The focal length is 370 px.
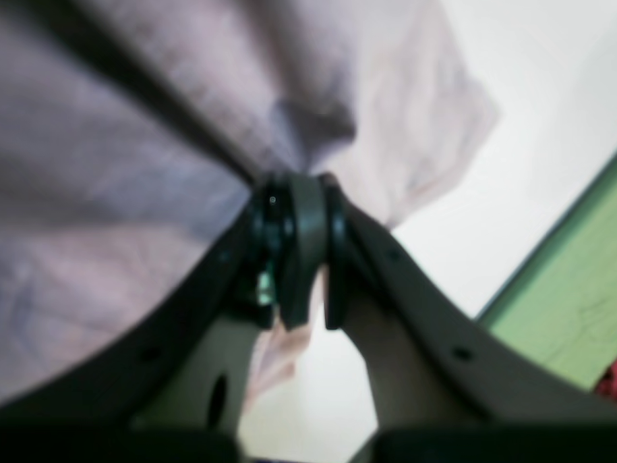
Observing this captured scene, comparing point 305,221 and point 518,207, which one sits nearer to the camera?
point 305,221

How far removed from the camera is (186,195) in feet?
0.397

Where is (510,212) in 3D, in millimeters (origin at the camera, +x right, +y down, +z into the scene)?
(117, -11, 213)

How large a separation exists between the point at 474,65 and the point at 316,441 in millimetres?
213

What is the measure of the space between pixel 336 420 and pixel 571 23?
24.0 cm

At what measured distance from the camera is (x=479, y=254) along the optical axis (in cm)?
21.5

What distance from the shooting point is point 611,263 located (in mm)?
317

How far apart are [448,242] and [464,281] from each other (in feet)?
0.126

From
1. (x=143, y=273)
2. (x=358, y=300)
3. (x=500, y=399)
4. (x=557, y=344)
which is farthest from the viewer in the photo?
(x=557, y=344)

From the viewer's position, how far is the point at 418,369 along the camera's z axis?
2.41 inches

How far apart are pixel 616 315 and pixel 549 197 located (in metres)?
0.264

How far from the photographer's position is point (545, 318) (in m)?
0.295

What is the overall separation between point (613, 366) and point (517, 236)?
1.240ft

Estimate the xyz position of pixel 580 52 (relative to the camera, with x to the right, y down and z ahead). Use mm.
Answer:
(137, -89, 182)

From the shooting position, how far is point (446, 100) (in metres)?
0.153

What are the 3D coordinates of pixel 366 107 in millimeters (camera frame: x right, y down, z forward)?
(22, -47, 138)

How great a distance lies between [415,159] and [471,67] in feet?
0.141

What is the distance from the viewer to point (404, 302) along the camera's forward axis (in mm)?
69

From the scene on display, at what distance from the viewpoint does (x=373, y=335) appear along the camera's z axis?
0.081 metres

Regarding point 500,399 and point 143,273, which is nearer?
point 500,399

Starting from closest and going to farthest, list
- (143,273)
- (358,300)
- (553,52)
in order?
1. (358,300)
2. (143,273)
3. (553,52)

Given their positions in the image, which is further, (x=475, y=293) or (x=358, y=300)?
(x=475, y=293)

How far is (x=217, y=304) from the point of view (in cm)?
7.0
